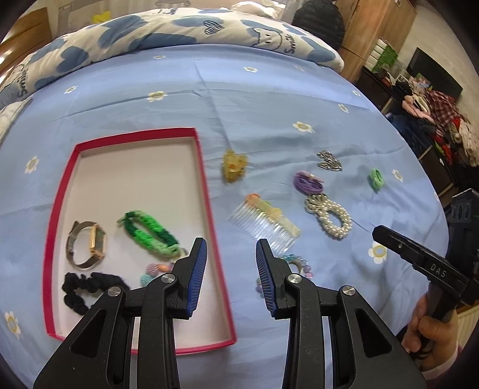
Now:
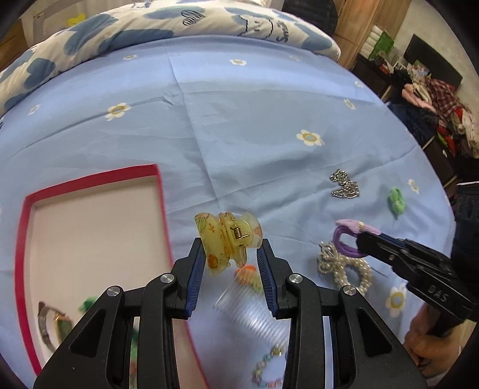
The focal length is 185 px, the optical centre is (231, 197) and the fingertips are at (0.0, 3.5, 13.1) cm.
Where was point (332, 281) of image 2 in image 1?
[317, 219]
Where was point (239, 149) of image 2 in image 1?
[250, 128]
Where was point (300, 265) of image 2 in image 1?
[291, 202]
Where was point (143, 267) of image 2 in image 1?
[178, 196]
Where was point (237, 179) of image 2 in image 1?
[248, 145]
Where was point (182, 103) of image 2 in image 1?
[208, 96]
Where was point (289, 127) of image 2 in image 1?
[287, 118]
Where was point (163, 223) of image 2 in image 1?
[196, 166]
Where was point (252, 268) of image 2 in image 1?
[257, 196]
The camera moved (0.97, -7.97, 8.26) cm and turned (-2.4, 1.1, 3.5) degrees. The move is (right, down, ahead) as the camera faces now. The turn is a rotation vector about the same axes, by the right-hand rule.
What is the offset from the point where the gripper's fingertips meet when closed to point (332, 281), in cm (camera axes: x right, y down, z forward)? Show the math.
Same point in image 1: (317, 219)
Lens distortion: too large to triangulate
Estimated depth ≈ 17.0 cm
Right of the camera ≈ 11.4 cm
Down from the camera ≈ 9.5 cm
Offset = (right, down, depth) - fingertips = (11.4, 9.5, 17.0) - (0.0, 3.5, 13.1) = (11.4, 6.0, 3.9) cm
Is that point where the fingertips would close? no
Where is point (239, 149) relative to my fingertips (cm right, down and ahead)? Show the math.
Same point in image 1: (250, 128)
Lens distortion: too large to triangulate
Estimated depth ≈ 23.9 cm
Right of the camera = (x - centre x) * depth / focal length = (239 - 231) * 23.9 / 185 = 1.0 cm
Down from the camera = (y - centre y) * depth / focal length = (149 - 197) * 23.9 / 185 = -6.2 cm
Offset = (right, down, depth) - fingertips = (1.0, -6.2, 23.9) - (0.0, 3.5, 13.1) = (1.0, -9.7, 10.8) cm
Is that point where the fingertips would close? no
